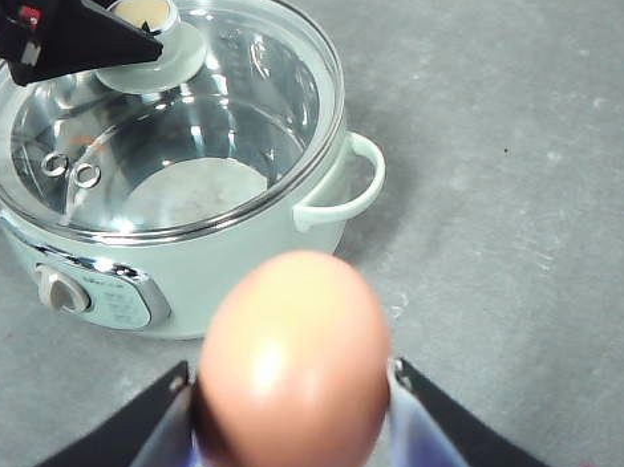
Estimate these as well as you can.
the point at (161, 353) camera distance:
0.431 m
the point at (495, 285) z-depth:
0.458 m
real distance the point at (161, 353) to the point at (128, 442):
0.356 m
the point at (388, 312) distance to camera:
0.448 m
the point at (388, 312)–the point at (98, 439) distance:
0.371 m
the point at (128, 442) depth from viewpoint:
0.089 m
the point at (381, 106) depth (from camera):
0.579 m
